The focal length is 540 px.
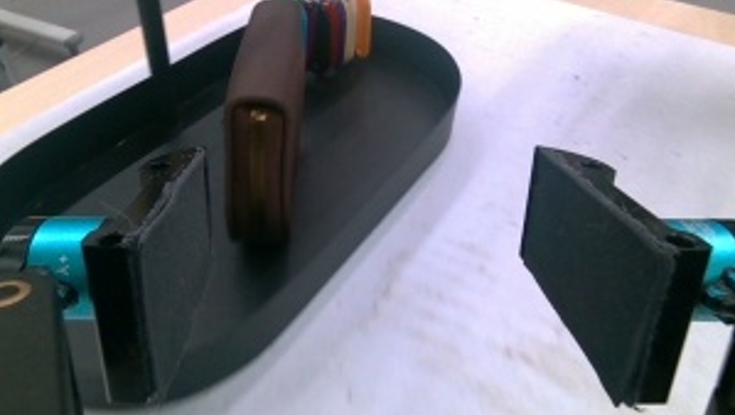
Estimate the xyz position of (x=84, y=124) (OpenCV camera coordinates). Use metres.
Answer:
(-0.148, -0.044, 0.265)

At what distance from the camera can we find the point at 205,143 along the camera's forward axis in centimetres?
30.0

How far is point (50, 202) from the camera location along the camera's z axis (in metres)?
0.255

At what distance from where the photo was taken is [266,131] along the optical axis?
0.193 metres

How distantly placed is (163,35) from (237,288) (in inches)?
5.54

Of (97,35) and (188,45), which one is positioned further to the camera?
(97,35)

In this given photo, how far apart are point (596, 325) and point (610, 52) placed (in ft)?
1.227

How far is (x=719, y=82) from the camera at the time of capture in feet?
1.267

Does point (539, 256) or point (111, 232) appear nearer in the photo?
point (111, 232)

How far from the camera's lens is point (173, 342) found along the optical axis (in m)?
0.085

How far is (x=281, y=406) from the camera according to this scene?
200mm

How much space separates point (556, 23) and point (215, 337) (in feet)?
1.249

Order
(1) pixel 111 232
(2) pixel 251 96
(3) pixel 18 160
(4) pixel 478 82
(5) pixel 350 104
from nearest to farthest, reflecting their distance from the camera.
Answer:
(1) pixel 111 232 → (2) pixel 251 96 → (3) pixel 18 160 → (5) pixel 350 104 → (4) pixel 478 82

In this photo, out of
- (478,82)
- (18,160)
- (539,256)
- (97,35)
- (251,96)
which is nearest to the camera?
(539,256)

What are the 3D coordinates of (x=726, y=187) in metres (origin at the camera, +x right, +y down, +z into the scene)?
(0.195, -0.011, 0.307)

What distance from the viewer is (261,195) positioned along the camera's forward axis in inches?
8.38

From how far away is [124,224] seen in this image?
0.077 meters

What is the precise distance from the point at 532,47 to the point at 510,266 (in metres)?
0.218

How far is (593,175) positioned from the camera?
97 millimetres

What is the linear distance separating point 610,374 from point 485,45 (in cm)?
35.4

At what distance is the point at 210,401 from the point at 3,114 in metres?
0.261

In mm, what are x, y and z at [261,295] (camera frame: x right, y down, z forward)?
(-46, 38, 231)

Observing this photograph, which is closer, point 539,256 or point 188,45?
point 539,256
